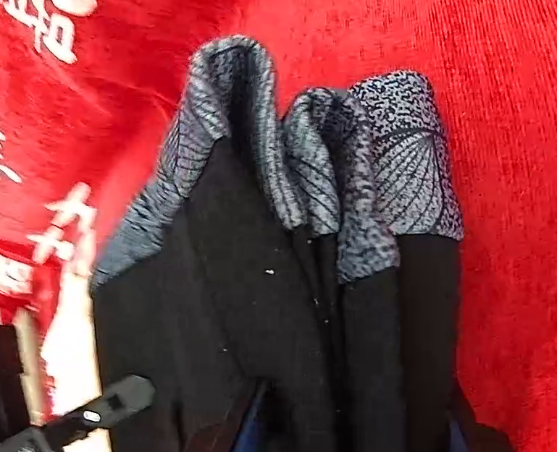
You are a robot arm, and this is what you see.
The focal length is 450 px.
**Give a pixel on the pants, and its distance along the optical axis in centimetres.**
[303, 335], 11 cm

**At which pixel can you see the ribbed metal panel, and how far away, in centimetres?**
This photo doesn't show any ribbed metal panel.

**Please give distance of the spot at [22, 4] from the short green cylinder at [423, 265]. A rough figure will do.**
I don't see the short green cylinder anywhere in the frame.

